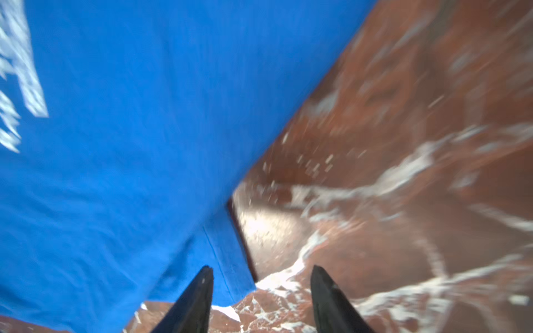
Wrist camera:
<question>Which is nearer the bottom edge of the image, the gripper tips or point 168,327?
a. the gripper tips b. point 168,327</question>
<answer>b.</answer>
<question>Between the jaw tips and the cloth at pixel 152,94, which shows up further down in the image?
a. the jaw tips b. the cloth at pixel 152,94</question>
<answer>a.</answer>
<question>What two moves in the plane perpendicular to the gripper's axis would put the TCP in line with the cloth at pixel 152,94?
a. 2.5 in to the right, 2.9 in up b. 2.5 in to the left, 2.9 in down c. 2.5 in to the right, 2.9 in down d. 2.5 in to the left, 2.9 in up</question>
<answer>d.</answer>
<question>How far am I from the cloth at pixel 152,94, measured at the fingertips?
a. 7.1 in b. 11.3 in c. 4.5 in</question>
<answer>c.</answer>
